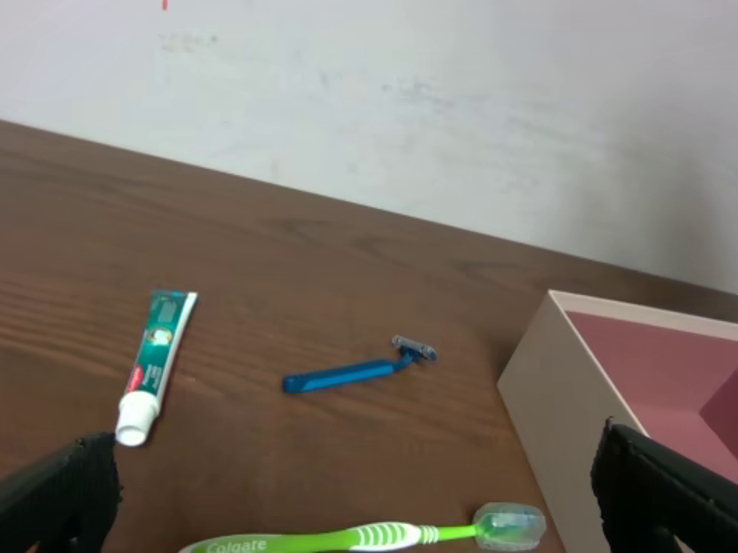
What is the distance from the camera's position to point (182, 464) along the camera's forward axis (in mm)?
264

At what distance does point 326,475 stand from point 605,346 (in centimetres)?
22.6

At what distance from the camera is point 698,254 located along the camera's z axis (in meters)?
0.673

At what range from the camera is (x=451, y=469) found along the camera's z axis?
31.3cm

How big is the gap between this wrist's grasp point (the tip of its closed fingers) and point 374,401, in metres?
0.255

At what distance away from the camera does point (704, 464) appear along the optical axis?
1.230ft

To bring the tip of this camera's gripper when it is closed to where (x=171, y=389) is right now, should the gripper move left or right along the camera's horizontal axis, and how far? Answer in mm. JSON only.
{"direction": "left", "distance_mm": 118}

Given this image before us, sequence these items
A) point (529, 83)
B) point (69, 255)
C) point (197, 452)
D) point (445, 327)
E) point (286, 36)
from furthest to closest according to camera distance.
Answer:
point (529, 83) → point (286, 36) → point (445, 327) → point (69, 255) → point (197, 452)

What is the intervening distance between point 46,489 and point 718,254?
2.594 feet

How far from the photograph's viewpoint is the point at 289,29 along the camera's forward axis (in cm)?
51.3

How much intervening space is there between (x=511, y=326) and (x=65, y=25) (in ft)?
1.798

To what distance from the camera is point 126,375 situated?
0.304 meters

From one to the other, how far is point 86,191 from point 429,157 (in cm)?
37.1

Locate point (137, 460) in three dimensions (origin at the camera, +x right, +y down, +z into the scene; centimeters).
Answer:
(-12.4, 9.8, 25.9)

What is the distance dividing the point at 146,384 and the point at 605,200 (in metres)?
0.567

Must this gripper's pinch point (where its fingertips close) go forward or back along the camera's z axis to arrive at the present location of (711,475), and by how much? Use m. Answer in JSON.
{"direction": "back", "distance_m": 0.019}

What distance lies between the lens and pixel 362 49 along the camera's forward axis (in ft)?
1.728

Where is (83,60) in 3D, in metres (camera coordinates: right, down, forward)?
(-0.309, -0.234, 0.523)

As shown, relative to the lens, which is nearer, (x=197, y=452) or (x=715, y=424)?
(x=197, y=452)

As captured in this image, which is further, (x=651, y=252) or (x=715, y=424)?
(x=651, y=252)

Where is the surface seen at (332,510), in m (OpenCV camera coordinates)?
(-0.020, 0.126, 0.267)

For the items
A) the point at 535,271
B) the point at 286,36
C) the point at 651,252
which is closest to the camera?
the point at 286,36

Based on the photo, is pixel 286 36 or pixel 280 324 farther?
pixel 286 36

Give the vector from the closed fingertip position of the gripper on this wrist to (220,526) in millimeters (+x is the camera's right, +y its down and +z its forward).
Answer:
(-68, 90, 147)

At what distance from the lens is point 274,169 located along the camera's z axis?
0.597 meters

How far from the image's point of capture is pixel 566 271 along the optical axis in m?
0.621

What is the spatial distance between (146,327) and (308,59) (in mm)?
348
